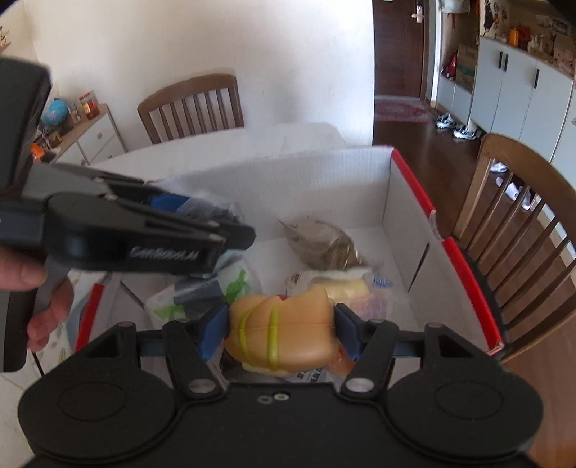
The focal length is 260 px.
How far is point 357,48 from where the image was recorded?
868 millimetres

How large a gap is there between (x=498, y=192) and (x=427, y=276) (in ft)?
1.695

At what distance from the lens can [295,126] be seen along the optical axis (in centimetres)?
51.8

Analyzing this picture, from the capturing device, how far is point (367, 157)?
0.244 meters

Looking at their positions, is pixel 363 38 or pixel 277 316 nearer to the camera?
pixel 277 316

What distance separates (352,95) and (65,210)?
1.241 metres

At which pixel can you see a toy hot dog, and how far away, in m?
(284, 329), 0.116 m

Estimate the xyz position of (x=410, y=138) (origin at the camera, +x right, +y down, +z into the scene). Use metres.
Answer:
(1.049, -0.877, 1.887)

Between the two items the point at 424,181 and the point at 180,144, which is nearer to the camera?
the point at 180,144

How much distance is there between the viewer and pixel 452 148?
1752mm

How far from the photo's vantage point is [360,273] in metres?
0.215

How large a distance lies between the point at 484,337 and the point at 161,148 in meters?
0.654

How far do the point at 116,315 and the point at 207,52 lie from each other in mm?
1127

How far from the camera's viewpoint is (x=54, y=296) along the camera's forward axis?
105mm

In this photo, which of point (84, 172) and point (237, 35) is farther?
point (237, 35)

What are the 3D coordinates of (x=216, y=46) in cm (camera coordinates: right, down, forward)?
(-27.2, -82.6, 86.2)

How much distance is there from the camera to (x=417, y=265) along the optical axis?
22.1 cm

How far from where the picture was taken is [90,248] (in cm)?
8.5
